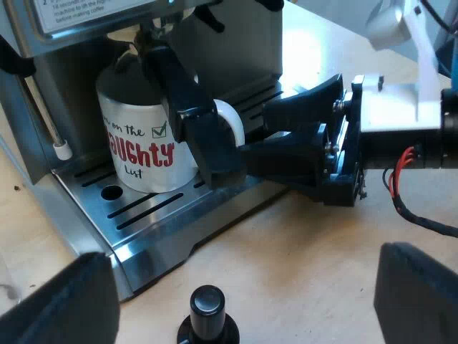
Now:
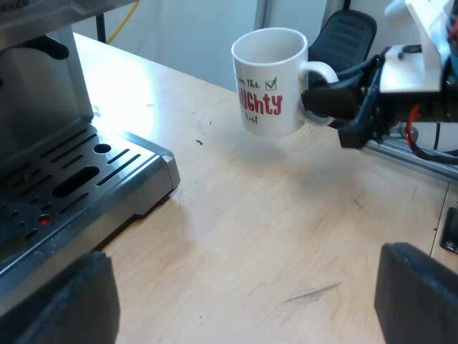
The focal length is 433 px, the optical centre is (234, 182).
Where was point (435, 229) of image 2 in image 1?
out of view
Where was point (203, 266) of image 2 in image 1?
[370, 240]
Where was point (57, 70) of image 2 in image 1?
[261, 23]
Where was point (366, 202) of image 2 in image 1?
out of view
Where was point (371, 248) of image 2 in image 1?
out of view
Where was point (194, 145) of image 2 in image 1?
hidden
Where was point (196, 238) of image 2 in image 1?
[366, 210]
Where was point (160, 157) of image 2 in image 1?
hidden
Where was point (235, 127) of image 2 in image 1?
hidden
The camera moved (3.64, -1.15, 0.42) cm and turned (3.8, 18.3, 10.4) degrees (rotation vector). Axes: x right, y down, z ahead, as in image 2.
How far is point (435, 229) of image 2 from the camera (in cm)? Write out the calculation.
In image 1: out of view, so can't triangulate
Estimated depth ≈ 52.2 cm
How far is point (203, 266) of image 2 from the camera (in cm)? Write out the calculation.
In image 1: (370, 240)
Lens distortion: small
Without the rotation = (370, 240) rotated by (-3.8, -18.3, -10.4) degrees = (239, 254)
Disparity in x = 239 - 203 = 36 px
Pixels from centre = 239 - 234 = 5 px
Depth = (focal length * move right - pixels from centre * move ahead) / disparity = (433 * 3.64 - 5 * 0.42) / 36 = (1576.12 - 2.1) / 36 = 1574.02 / 36 = 43.7 cm
